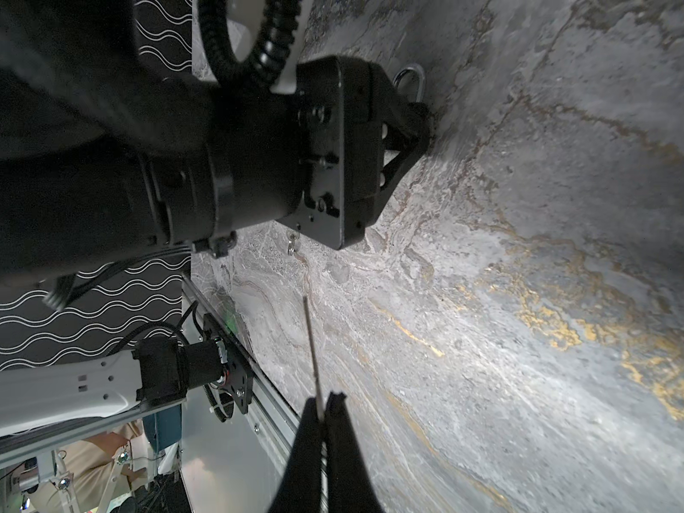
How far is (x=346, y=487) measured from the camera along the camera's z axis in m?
0.061

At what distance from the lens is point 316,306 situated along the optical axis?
0.936ft

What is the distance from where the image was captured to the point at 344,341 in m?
0.258

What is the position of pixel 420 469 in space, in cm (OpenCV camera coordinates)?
(5.4, 13.9, 20.6)

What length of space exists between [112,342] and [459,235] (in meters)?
0.757

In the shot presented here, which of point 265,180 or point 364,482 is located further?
point 265,180

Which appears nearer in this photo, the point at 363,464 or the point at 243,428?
the point at 363,464

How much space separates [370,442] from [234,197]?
223 mm

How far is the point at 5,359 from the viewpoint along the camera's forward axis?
0.504 m

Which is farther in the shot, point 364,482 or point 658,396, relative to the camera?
point 658,396

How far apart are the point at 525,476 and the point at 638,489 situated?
0.044 metres

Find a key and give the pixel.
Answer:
(311,341)

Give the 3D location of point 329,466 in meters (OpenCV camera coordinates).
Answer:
(-0.003, 0.047, 0.070)

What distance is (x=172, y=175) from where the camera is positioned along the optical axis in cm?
8.8

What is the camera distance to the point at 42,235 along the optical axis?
7.2 cm

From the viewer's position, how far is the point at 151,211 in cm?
8.8

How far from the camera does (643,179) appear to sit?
119 millimetres
